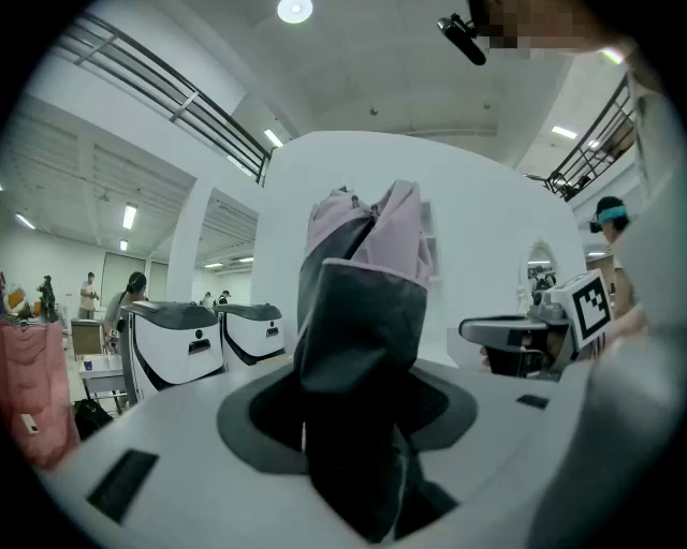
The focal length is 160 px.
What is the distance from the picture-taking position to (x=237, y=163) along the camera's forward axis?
178.4 centimetres

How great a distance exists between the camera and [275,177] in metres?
2.058

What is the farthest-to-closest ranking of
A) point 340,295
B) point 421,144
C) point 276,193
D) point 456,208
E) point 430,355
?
point 276,193 → point 421,144 → point 456,208 → point 430,355 → point 340,295

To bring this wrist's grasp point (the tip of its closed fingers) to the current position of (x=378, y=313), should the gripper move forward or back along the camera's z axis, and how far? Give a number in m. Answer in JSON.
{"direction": "back", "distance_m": 0.040}

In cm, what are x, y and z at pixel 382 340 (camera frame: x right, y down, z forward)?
(1.7, 3.0, 7.0)

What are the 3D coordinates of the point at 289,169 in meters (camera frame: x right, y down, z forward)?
(-0.781, -1.484, 1.973)

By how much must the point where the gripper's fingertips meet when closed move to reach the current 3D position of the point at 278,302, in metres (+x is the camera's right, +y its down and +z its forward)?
(-0.754, 0.258, 1.621)

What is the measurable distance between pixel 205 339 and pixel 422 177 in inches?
82.35

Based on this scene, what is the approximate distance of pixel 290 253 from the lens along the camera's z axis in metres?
1.749

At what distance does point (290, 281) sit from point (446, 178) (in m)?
1.863

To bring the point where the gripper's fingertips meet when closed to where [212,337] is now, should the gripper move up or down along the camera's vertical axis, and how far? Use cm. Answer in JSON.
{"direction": "down", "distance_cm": 33.1}

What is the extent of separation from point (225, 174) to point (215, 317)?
1.699m

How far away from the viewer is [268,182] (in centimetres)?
209.6

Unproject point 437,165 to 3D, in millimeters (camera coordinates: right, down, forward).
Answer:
(892, -1063, 1262)

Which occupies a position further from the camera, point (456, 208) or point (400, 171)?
point (400, 171)

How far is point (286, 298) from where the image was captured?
1.699 meters

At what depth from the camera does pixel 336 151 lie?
67.64 inches

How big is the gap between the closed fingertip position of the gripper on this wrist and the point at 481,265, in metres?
1.381

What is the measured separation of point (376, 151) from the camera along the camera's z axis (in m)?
1.516

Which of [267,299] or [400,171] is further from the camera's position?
[267,299]

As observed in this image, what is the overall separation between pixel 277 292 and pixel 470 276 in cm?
186.1

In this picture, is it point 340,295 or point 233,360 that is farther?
point 233,360

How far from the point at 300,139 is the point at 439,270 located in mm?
2675

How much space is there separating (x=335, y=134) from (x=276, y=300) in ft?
7.581

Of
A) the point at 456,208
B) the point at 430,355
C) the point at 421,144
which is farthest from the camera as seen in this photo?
the point at 421,144

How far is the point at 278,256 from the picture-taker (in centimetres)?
180.6

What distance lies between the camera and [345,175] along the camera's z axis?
1604 mm
